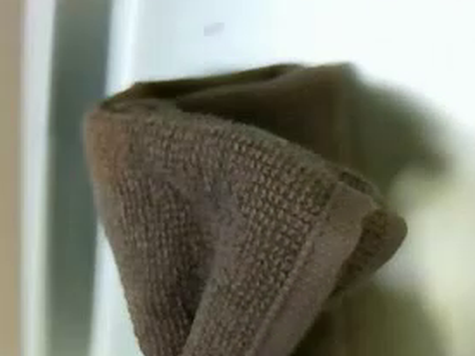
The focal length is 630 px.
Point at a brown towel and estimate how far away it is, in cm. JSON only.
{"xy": [235, 227], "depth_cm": 11.2}
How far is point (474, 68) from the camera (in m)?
0.156
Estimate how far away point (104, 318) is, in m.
0.251
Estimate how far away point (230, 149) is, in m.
0.112
